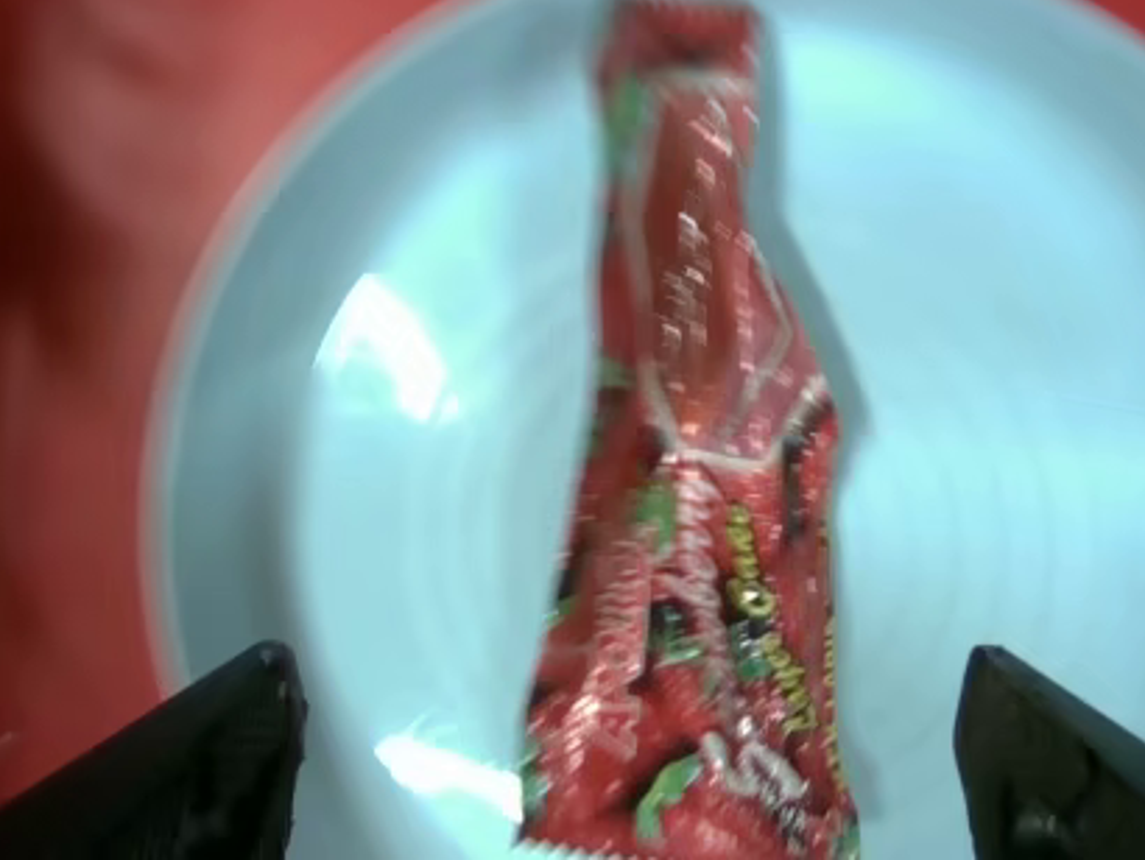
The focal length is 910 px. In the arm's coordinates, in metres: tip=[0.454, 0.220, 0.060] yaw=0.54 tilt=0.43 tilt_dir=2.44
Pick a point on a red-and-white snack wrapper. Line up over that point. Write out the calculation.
Red-and-white snack wrapper: pixel (691, 557)
Spot straight below the gripper: (672, 576)
Offset right in the picture ≈ 0.003 m
Offset up in the picture ≈ 0.003 m
Picture right, in the arm's axes = (cos(yaw), sin(yaw)) = (cos(0.54), sin(0.54)) = (0.858, 0.514)
Picture up, in the arm's axes = (-sin(yaw), cos(yaw)) = (-0.514, 0.858)
Move = offset right * picture right + offset up * picture up = 0.003 * (0.858, 0.514) + 0.003 * (-0.514, 0.858) = (0.001, 0.004) m
Goal = tip + move = (0.454, 0.220) + (0.001, 0.004) = (0.455, 0.224) m
Length of the move = sqrt(0.001^2 + 0.004^2) = 0.004 m
Lined up before moving (within 0.02 m)? 0.004 < 0.02, so yes
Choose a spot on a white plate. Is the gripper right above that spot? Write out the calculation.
White plate: pixel (1084, 386)
Spot straight below the gripper: (672, 576)
Offset right in the picture ≈ 0.061 m
Offset up in the picture ≈ 0.029 m
Picture right, in the arm's axes = (cos(yaw), sin(yaw)) = (cos(0.54), sin(0.54)) = (0.858, 0.514)
Picture up, in the arm's axes = (-sin(yaw), cos(yaw)) = (-0.514, 0.858)
Move = offset right * picture right + offset up * picture up = 0.061 * (0.858, 0.514) + 0.029 * (-0.514, 0.858) = (0.037, 0.056) m
Goal = tip + move = (0.454, 0.220) + (0.037, 0.056) = (0.491, 0.276) m
Length of the move = sqrt(0.037^2 + 0.056^2) = 0.067 m
Lined up (within 0.02 m)? 0.067 >= 0.02, so no
